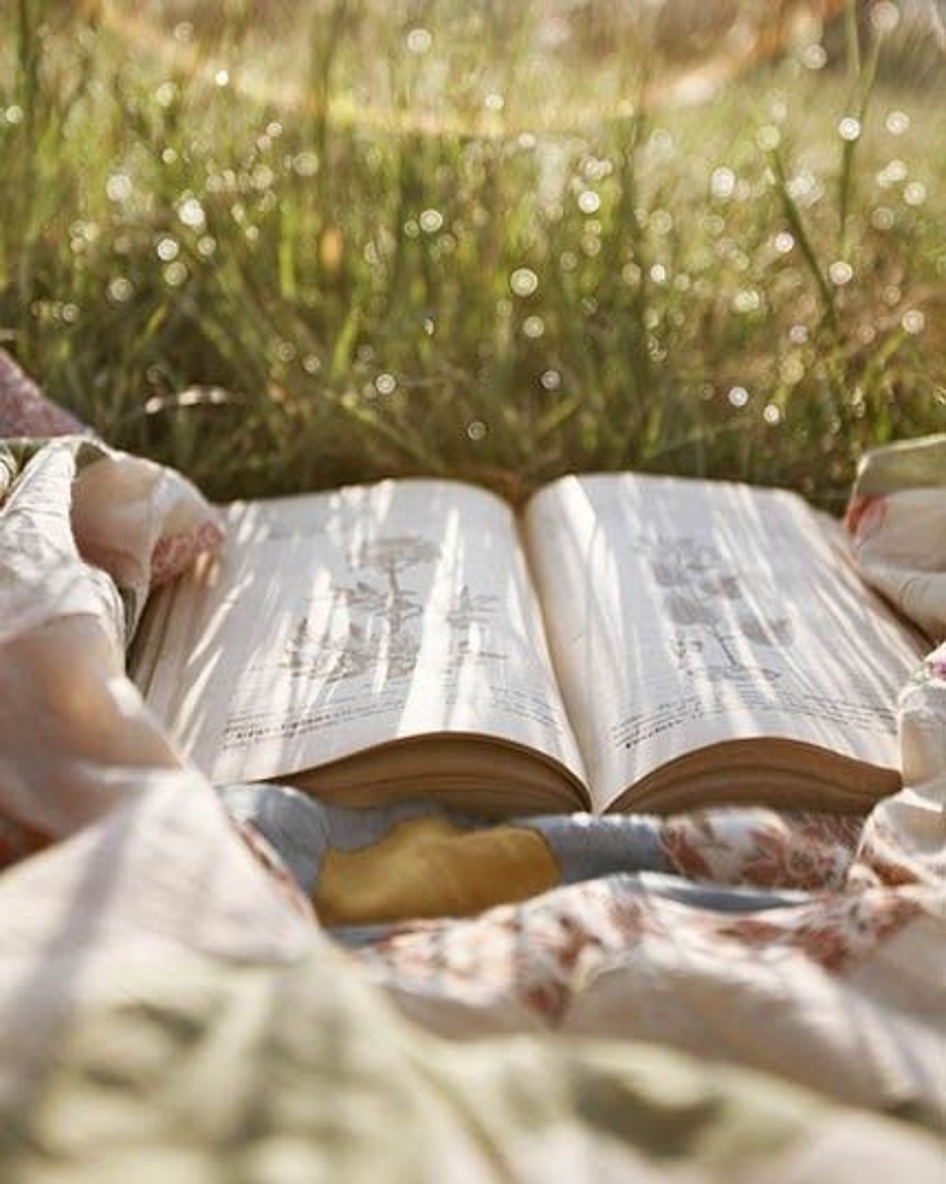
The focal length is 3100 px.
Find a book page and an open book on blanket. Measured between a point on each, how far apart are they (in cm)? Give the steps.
Book page: pixel (357, 634), depth: about 110.2 cm
Open book on blanket: pixel (535, 652), depth: about 109.2 cm
Difference in the image plane: about 6.3 cm
Depth difference = 110.2 - 109.2 = 1.0 cm
Distance = sqrt(difference in the image plane^2 + depth difference^2) = sqrt(6.3^2 + 1.0^2) = 6.4 cm
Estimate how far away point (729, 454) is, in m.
1.42
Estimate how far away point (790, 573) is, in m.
1.20
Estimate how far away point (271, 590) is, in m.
1.17
